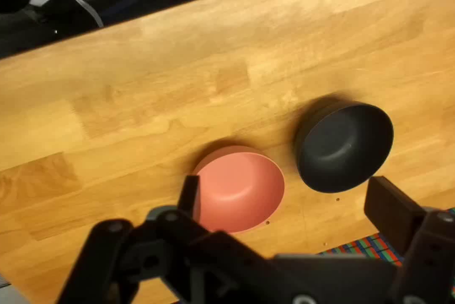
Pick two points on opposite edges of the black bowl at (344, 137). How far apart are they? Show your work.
Real size: about 17.2 cm
Edge pixels: (295, 141), (388, 153)
Apparent size = sqrt((388 - 295)^2 + (153 - 141)^2) = 94 px
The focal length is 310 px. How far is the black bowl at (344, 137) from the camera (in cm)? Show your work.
Depth = focal length * real size / apparent size = 310 * 17.2 / 94 = 56.7 cm
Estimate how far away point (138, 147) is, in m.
0.514
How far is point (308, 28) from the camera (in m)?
0.471
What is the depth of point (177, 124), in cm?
50.7
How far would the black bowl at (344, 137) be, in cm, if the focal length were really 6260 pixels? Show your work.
Depth = focal length * real size / apparent size = 6260 * 17.2 / 94 = 1145.4 cm
